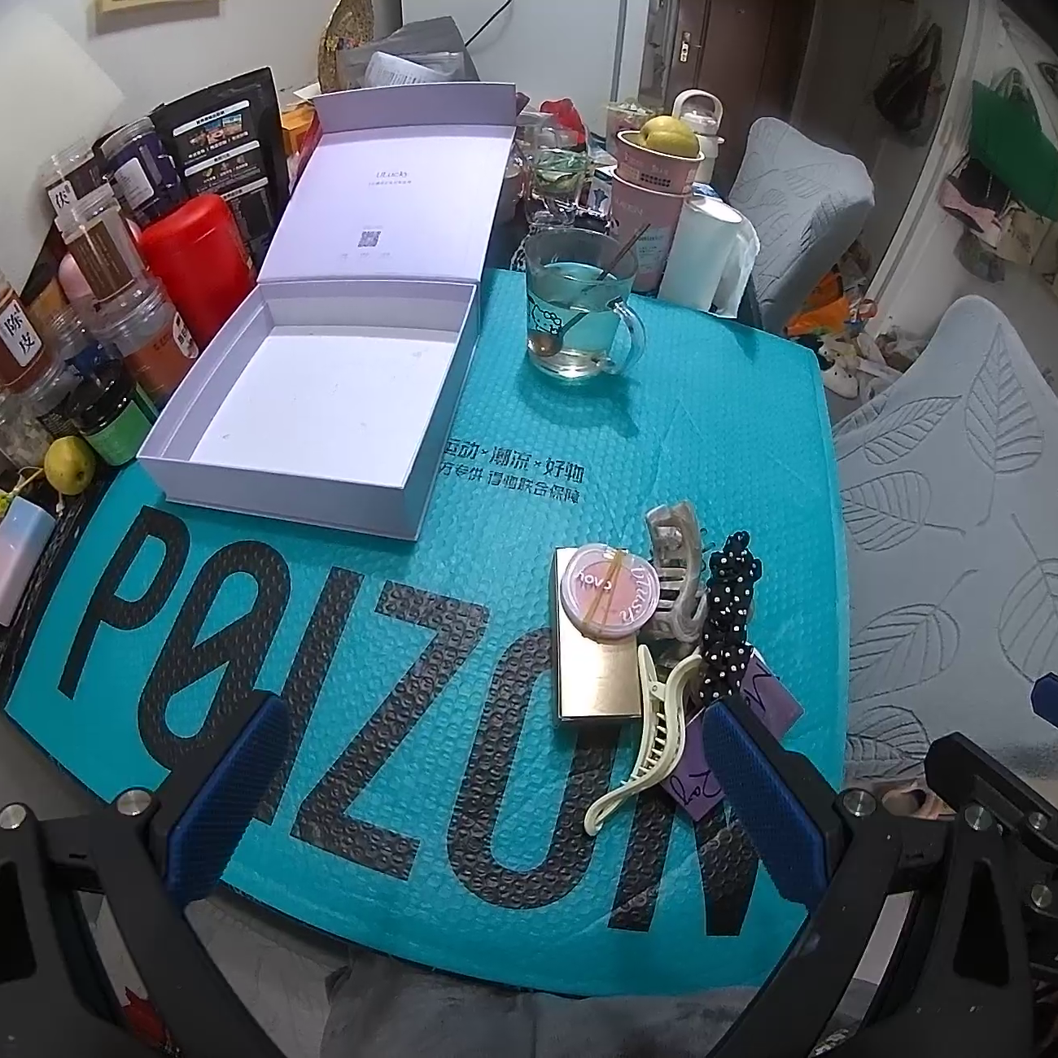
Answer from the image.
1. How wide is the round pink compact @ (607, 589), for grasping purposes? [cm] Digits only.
5.4
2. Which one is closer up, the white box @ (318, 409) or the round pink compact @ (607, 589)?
round pink compact
